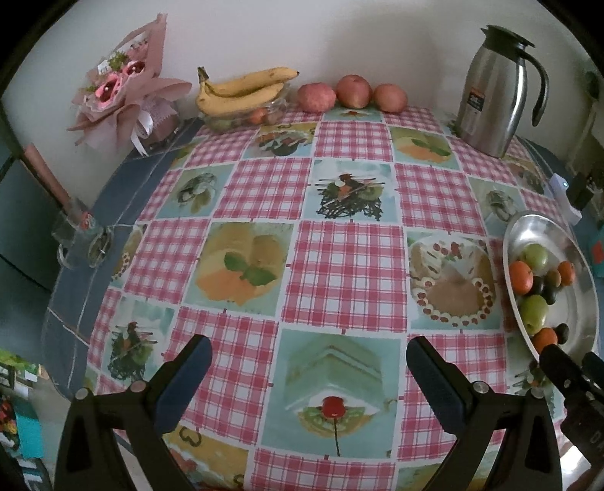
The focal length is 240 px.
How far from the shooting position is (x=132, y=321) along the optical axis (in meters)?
0.238

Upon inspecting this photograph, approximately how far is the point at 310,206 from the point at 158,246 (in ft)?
0.745

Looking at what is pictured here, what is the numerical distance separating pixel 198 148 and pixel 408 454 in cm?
57.6

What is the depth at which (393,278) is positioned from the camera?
0.756ft

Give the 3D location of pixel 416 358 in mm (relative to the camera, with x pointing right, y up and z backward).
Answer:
(52, -51, -89)

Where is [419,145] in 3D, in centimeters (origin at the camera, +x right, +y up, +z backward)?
(20.1, 17.8, -34.6)

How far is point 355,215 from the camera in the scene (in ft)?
0.918

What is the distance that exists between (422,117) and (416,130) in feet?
0.261

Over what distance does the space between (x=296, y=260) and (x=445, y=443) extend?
0.812 ft

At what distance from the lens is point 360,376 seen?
181 mm

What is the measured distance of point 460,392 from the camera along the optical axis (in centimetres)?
5.5

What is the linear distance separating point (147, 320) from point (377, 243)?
0.293m

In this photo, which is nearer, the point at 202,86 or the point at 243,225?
the point at 243,225

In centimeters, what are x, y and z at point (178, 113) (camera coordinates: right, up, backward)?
(-35.3, 38.8, -53.3)

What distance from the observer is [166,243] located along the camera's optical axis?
301mm

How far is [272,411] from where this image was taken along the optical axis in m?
0.170

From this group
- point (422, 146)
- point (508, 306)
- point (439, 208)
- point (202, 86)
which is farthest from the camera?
point (202, 86)

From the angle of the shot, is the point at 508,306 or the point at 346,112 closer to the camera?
the point at 508,306

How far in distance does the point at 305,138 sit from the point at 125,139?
38.6 centimetres

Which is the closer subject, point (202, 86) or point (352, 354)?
point (352, 354)

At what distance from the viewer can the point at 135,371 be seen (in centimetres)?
19.9

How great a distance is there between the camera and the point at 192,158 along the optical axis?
1.343ft

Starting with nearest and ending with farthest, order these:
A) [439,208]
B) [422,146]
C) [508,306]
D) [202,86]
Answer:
[508,306] → [439,208] → [422,146] → [202,86]
